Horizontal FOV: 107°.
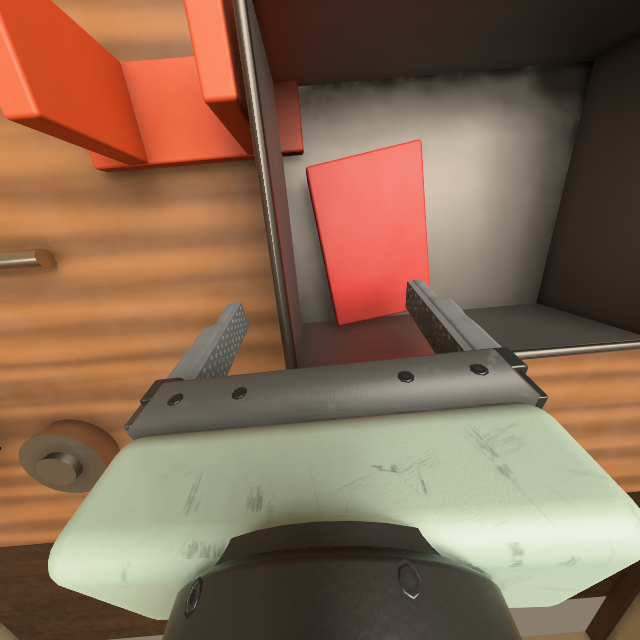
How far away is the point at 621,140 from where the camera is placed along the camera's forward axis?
6.36 inches

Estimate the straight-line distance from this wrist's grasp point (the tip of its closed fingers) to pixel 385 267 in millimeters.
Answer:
61

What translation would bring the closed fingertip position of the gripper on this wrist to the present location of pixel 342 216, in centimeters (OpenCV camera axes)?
(1.4, -6.4, 0.9)

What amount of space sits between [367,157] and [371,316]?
0.375 feet

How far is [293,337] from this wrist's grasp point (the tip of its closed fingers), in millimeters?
33

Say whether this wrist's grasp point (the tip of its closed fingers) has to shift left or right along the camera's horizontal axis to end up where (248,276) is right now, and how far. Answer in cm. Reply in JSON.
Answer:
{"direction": "left", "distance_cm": 7.0}

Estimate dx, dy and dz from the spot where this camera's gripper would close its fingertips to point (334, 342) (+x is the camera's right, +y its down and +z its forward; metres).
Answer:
(0.009, 0.029, 0.025)

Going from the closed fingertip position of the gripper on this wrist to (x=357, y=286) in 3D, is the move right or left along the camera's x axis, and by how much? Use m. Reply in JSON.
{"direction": "right", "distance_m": 0.027}

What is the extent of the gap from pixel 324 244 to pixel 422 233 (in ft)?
0.24

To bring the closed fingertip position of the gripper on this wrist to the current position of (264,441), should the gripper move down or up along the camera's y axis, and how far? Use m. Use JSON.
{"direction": "down", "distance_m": 0.040}

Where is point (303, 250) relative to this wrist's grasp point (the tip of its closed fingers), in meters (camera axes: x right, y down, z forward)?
(-0.018, -0.052, 0.049)

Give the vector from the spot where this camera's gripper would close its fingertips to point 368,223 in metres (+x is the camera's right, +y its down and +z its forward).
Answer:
(0.033, -0.060, 0.011)

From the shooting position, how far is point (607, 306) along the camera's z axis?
0.583ft

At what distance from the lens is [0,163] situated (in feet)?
0.61

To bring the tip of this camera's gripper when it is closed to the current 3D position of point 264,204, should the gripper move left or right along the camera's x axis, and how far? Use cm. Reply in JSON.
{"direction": "left", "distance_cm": 3.1}

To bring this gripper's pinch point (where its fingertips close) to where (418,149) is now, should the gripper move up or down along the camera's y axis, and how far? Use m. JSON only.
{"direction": "up", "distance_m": 0.104}

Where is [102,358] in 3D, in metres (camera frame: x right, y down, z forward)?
(-0.227, 0.040, 0.247)

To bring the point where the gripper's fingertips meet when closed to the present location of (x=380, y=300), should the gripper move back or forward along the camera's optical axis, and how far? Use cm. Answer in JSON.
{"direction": "forward", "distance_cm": 3.1}

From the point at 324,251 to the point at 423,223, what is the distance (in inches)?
2.99

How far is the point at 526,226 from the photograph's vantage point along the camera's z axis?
8.33 inches
